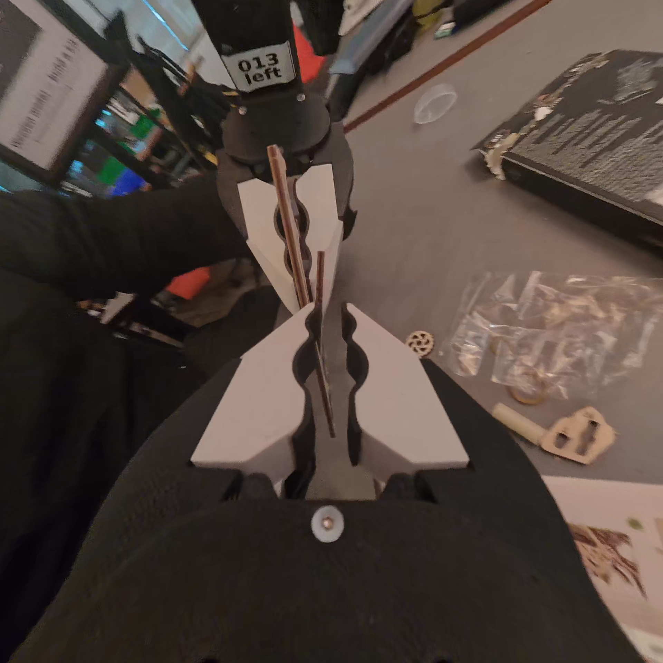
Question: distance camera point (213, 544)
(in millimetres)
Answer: From the viewpoint of this photo, point (213, 544) is 47 mm away.

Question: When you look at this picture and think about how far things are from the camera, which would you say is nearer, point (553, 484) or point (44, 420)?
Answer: In this photo, of point (553, 484) and point (44, 420), the one closer to the camera is point (553, 484).

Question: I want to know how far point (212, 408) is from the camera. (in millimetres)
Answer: Point (212, 408) sits 76 mm from the camera.

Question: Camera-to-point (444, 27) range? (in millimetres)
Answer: The distance from the camera to point (444, 27) is 371 mm.

